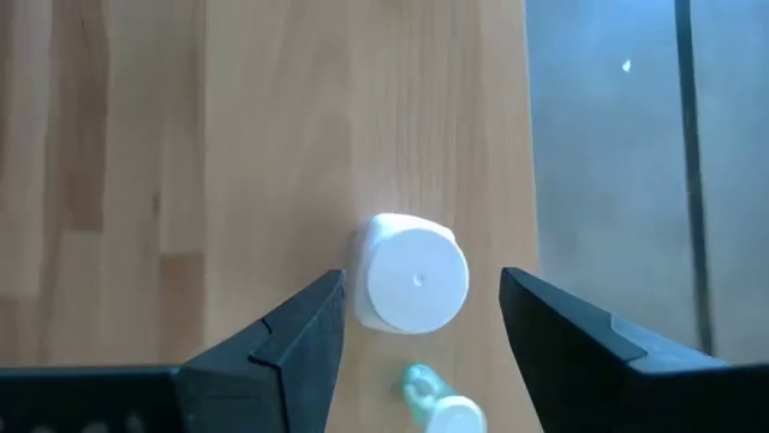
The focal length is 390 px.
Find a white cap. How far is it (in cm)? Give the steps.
Location: (458, 416)
Edges: (430, 414), (483, 414)
Size in pixels = 483 - 430 = 53 px
Real size ≈ 2.4 cm
Depth = focal length * real size / size in pixels = 390 * 2.4 / 53 = 17.7 cm
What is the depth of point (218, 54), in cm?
21.2
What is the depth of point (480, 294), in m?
0.23
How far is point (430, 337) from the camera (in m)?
0.23
